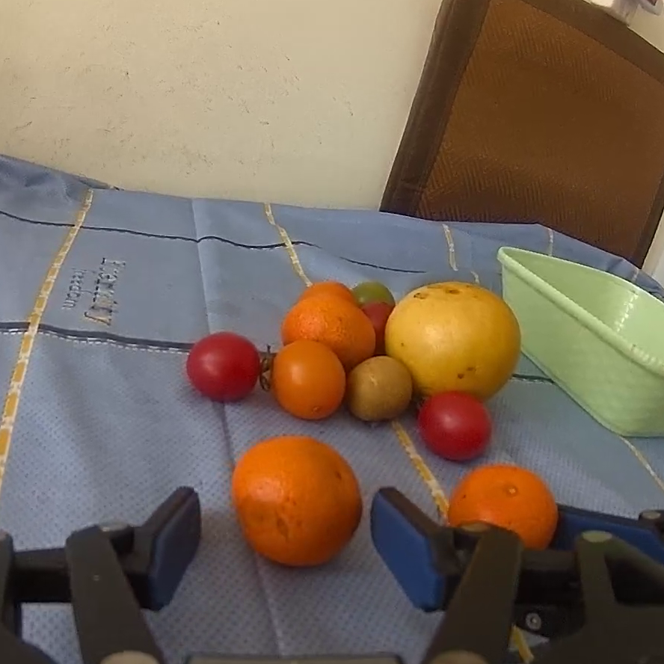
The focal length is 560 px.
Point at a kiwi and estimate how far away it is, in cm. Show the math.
Position in the image: (377, 385)
Edge pixels: (346, 388), (412, 388)
Size in pixels = 412 − 346 = 66 px
True size ≈ 2.8 cm
Depth = focal length × true size / size in pixels = 560 × 2.8 / 66 = 23.8 cm
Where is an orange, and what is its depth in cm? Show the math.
Position in the image: (294, 493)
Edge pixels: (277, 436), (318, 564)
Size in pixels = √((318 − 277)² + (564 − 436)²) = 134 px
True size ≈ 3.7 cm
Depth = focal length × true size / size in pixels = 560 × 3.7 / 134 = 15.5 cm
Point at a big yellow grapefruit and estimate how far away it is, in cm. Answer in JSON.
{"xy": [456, 334], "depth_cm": 22.5}
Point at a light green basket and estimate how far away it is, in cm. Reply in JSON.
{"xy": [635, 361], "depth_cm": 24.6}
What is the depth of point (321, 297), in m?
0.244
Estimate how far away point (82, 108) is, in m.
0.407
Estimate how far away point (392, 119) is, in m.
0.469
